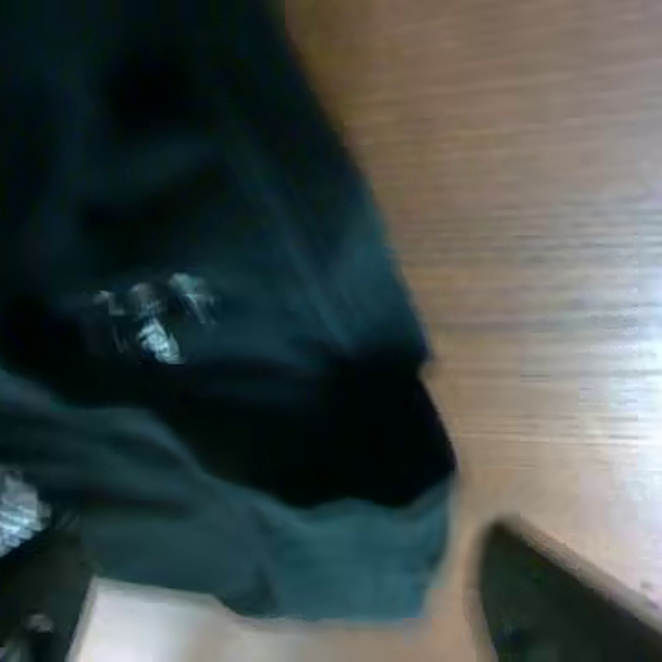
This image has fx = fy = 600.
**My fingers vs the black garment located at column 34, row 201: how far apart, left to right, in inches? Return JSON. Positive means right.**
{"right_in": -2.2}

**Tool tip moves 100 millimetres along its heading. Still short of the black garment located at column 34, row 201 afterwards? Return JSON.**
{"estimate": false}

